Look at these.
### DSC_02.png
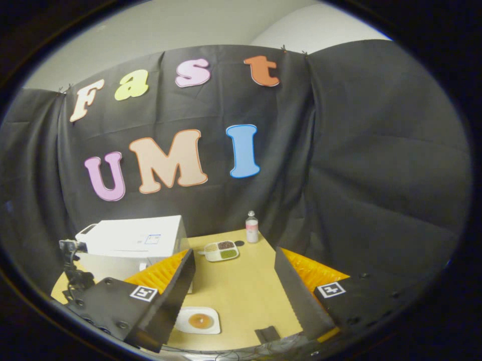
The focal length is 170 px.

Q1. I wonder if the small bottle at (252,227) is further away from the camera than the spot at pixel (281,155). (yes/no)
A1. No

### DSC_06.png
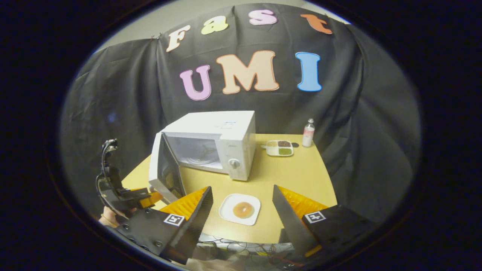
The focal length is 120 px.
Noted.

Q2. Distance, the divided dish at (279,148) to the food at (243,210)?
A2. 17.2 in

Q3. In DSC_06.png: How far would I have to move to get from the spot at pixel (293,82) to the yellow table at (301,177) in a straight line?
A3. 23.3 in

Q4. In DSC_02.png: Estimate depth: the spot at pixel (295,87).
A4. 30.5 in

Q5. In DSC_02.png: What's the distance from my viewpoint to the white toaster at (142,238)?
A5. 16.7 in

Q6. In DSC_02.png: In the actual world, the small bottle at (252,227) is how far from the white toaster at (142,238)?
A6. 18.6 in

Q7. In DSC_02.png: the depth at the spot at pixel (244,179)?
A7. 32.6 in

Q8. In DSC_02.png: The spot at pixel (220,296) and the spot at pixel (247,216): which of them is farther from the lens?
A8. The spot at pixel (247,216)

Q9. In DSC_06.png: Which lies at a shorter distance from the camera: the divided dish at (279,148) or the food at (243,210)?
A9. The food

